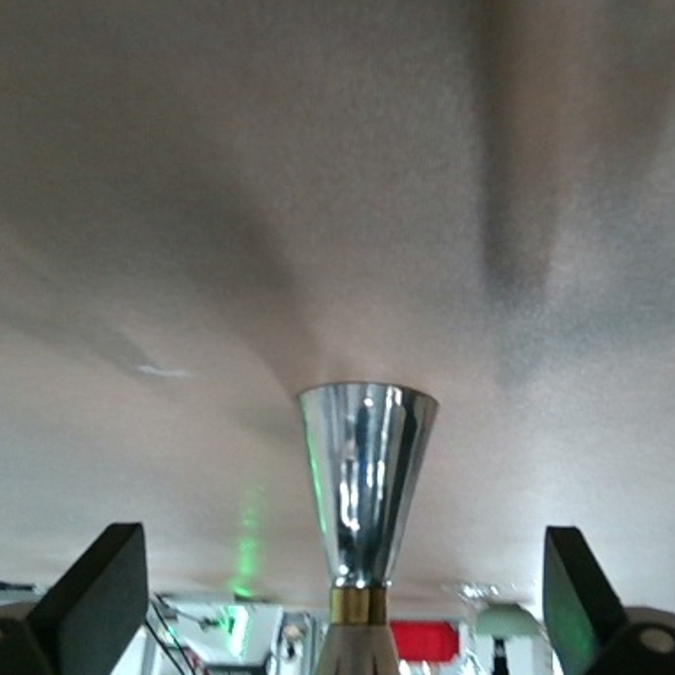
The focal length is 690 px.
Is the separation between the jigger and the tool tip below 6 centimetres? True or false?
True

